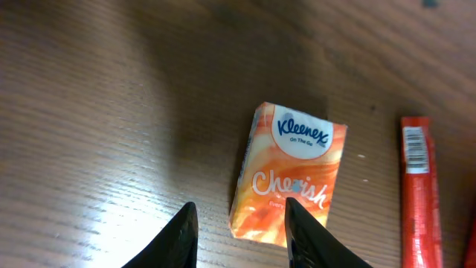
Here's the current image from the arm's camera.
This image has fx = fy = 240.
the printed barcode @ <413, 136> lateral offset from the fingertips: 0.125 meters right
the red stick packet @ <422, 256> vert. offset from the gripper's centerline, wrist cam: 0.077 meters down
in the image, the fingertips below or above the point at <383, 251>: above
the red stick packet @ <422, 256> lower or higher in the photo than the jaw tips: lower
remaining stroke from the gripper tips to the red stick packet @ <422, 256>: 0.046 meters
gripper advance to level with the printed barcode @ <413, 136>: 0.082 meters
